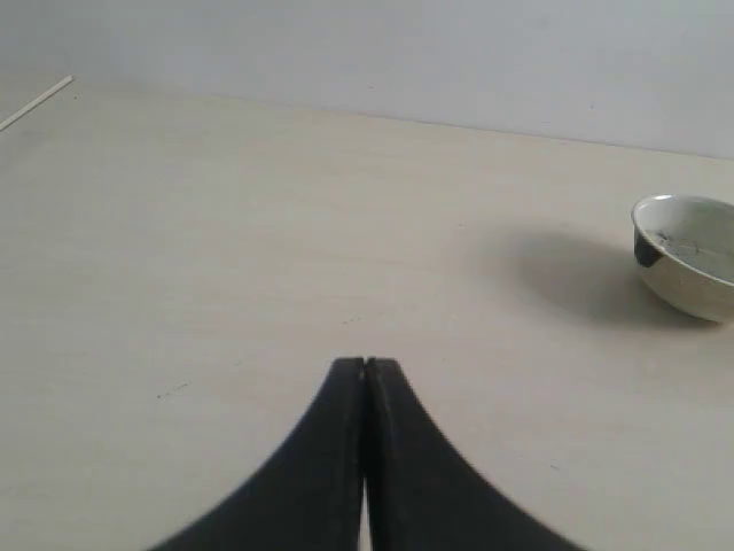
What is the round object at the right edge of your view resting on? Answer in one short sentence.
The bowl is resting on the pale table surface.
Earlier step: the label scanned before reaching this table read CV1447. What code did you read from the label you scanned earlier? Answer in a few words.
CV1447
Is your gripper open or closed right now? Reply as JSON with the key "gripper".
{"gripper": "closed"}
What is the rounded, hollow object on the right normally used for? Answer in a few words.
Holding food or liquids
camera to the surface at 141,156 distance pls
Measure in cm. A rough figure will do.
Approximately 53 cm.
Please determine whether the white ceramic bowl at 688,277 is closer to the camera than the surface at 582,134.
yes
